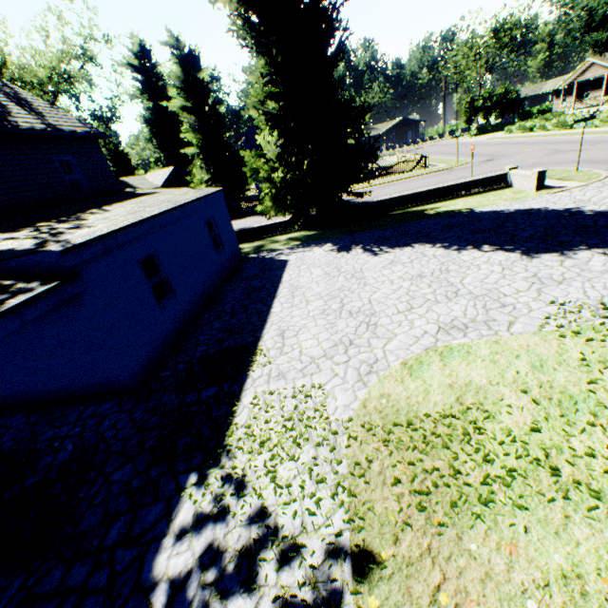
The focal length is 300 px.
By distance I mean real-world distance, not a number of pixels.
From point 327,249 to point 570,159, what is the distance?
722 inches

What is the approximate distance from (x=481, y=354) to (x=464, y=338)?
58cm

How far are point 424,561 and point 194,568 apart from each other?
8.72ft

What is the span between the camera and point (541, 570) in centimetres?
296

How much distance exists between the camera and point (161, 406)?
21.3 feet

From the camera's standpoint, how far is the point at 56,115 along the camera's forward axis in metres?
13.2

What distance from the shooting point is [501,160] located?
83.1 feet

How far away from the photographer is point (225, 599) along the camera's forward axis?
130 inches

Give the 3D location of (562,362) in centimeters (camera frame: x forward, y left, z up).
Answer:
(516, -439, -99)

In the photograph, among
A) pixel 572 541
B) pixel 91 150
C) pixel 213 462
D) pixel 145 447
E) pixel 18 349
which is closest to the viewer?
pixel 572 541

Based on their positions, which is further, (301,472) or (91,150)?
(91,150)

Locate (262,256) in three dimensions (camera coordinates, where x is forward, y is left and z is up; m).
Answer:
(15.20, 2.07, 2.35)

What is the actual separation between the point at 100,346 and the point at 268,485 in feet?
16.3

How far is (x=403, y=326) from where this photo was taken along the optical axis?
7148 mm

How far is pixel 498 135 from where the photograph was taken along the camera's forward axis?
4716cm

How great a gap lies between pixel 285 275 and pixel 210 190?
19.0 ft

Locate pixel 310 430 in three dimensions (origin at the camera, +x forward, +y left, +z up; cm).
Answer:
(496, -10, -207)

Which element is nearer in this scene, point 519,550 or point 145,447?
point 519,550

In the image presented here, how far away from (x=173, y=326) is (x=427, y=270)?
8037 mm

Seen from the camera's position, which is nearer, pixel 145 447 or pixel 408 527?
pixel 408 527

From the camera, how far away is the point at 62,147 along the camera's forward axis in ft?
40.2

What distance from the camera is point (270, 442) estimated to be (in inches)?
197

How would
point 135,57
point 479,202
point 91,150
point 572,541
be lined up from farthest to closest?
point 135,57 → point 479,202 → point 91,150 → point 572,541
